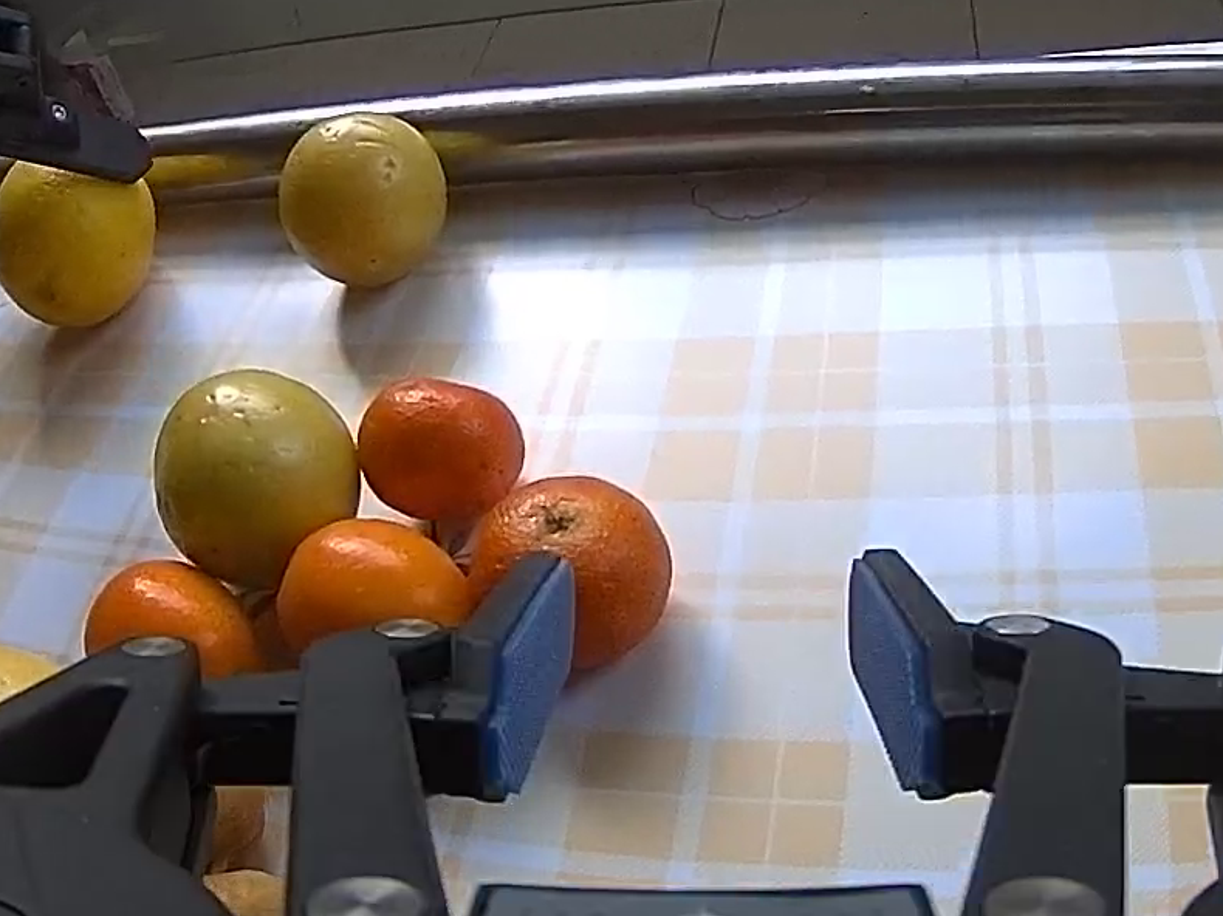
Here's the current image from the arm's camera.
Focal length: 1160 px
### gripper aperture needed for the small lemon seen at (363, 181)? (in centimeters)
Best guess: 4.7 cm.

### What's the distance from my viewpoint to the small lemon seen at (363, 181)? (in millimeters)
Somewhere near 293 mm.

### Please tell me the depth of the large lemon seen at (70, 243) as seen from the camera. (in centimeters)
I'd estimate 30.5 cm.

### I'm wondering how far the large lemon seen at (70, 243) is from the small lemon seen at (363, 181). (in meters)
Roughly 0.099 m in a straight line.

